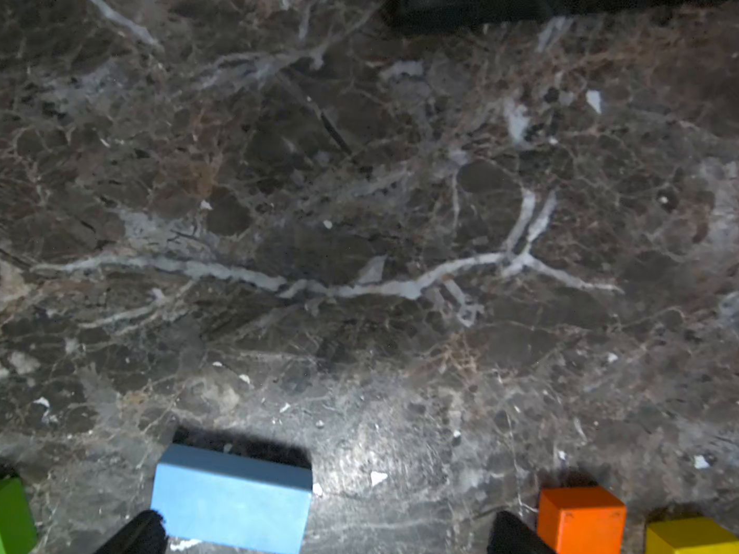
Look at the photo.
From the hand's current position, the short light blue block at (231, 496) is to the left.
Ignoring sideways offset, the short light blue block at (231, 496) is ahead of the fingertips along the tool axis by 0.03 metres.
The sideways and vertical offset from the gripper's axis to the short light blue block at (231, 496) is 0.04 metres left and 0.03 metres down.
